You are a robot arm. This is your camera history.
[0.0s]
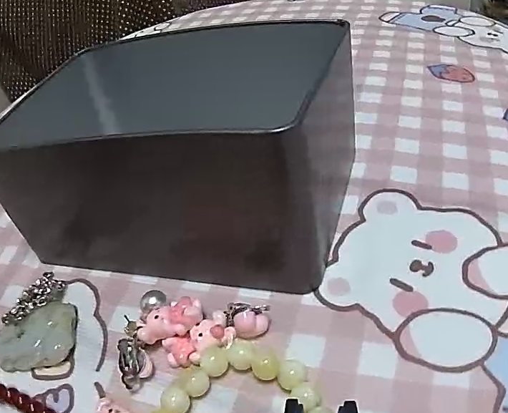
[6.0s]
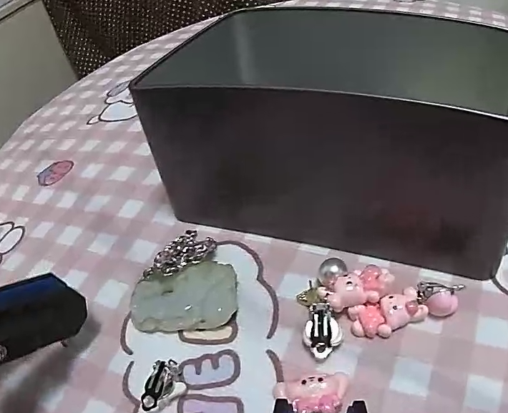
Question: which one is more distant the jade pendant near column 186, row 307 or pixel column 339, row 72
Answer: pixel column 339, row 72

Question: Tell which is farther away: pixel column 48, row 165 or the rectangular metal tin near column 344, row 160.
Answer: pixel column 48, row 165

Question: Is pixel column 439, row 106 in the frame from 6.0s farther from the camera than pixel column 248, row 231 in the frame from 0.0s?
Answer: no

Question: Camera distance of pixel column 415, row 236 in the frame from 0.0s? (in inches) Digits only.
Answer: 6.6

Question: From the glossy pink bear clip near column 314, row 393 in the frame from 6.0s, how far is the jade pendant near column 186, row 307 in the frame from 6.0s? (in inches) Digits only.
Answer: 2.2

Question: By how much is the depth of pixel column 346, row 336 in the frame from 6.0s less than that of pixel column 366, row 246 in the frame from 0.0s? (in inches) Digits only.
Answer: 1.1

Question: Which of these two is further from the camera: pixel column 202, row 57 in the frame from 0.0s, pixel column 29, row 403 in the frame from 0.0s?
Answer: pixel column 202, row 57 in the frame from 0.0s

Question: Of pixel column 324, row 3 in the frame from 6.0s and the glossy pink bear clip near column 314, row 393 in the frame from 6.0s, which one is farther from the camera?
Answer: pixel column 324, row 3 in the frame from 6.0s

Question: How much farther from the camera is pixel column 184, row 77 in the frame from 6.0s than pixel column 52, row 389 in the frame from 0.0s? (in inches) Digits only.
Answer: 1.8

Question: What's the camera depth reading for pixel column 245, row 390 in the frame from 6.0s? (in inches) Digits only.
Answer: 5.2

